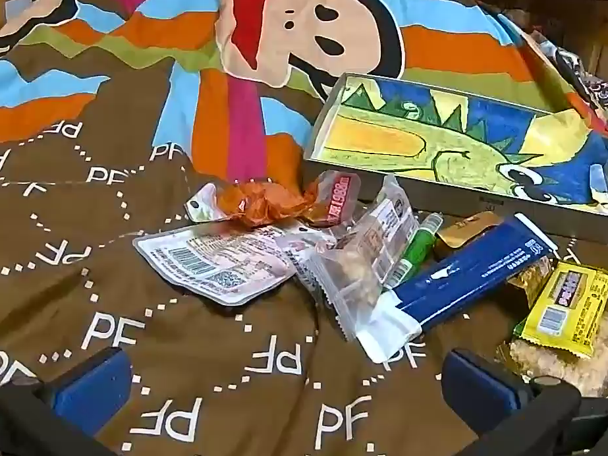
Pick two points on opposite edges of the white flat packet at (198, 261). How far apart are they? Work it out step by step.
Real size ≈ 10.4 cm
Edges: (139, 252), (291, 276)
Size in pixels = √((291 - 139)² + (276 - 252)²) = 154 px
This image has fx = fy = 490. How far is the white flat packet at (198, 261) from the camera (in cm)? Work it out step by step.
Depth = focal length · real size / size in pixels = 490 · 10.4 / 154 = 33.1 cm
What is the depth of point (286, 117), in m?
0.542
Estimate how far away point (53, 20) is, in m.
0.625
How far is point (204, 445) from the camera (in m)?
0.220
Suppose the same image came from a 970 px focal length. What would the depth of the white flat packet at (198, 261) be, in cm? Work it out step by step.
Depth = focal length · real size / size in pixels = 970 · 10.4 / 154 = 65.5 cm
